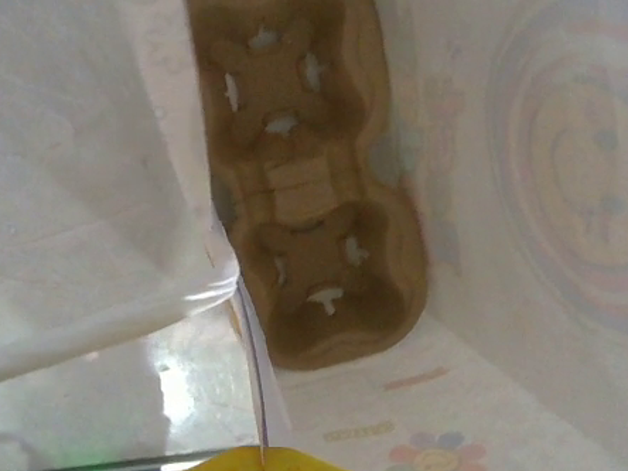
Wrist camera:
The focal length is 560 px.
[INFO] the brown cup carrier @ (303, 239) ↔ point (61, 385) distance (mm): 184
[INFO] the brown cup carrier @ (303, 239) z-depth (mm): 342
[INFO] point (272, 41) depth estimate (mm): 323
